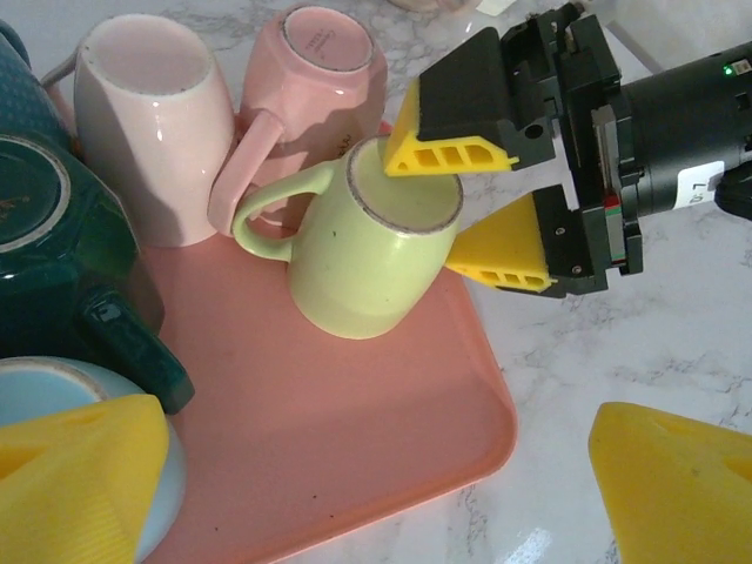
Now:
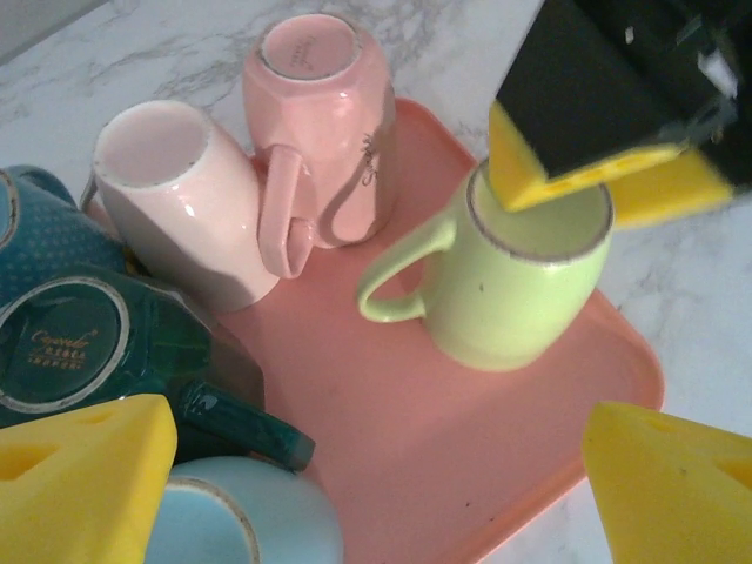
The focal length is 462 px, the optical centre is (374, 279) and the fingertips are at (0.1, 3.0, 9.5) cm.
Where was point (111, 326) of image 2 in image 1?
[46, 200]
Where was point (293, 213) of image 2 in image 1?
[254, 178]
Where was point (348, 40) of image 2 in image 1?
[363, 48]
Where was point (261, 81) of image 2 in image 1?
[274, 48]
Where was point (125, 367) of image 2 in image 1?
[44, 244]
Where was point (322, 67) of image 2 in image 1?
[332, 61]
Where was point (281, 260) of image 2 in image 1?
[226, 215]
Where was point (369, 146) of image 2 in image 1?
[346, 146]
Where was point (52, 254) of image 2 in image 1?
[1, 111]
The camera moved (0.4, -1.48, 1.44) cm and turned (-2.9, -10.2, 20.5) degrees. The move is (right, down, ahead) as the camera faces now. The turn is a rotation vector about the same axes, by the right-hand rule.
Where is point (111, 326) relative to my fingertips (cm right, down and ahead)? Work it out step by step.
Same point in image 1: (46, 200)
Lens distortion: small
Without the rotation = (46, 200) rotated by (2.9, 10.2, -20.5) degrees = (145, 280)
Shift in y = 280 - 326 = -46 px
Pixels from centre = 280 - 279 = 1 px
Depth = (focal length * move down - pixels from centre * move ahead) / shift = (462 * (-1.48) - 1 * 1.44) / (-46) = (-683.76 - 1.44) / (-46) = -685.2 / (-46) = 14.9 cm
Right of the camera = (x - centre x) * depth / focal length = (111 - 374) * 14.9 / 462 = -8.5 cm
Down from the camera = (y - centre y) * depth / focal length = (326 - 279) * 14.9 / 462 = 1.5 cm
Offset = (right, down, depth) - fingertips = (-8.5, 1.5, 14.9) - (0.1, 3.0, 9.5) = (-8.6, -1.5, 5.4) cm
If I closed now, would that point be between the fingertips? no
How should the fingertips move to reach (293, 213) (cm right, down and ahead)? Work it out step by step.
Same point in image 1: (254, 178)
Lens distortion: small
Without the rotation = (254, 178) rotated by (2.9, 10.2, -20.5) degrees = (306, 191)
Shift in y = 191 - 213 = -22 px
Pixels from centre = 191 - 279 = -88 px
Depth = (focal length * move down - pixels from centre * move ahead) / shift = (462 * (-1.48) - (-88) * 1.44) / (-22) = (-683.76 - (-126.72)) / (-22) = -557.04 / (-22) = 25.3 cm
Right of the camera = (x - centre x) * depth / focal length = (293 - 374) * 25.3 / 462 = -4.4 cm
Down from the camera = (y - centre y) * depth / focal length = (213 - 279) * 25.3 / 462 = -3.6 cm
Offset = (right, down, depth) - fingertips = (-4.4, -3.6, 25.3) - (0.1, 3.0, 9.5) = (-4.5, -6.6, 15.8) cm
If I closed now, would that point be between the fingertips? no
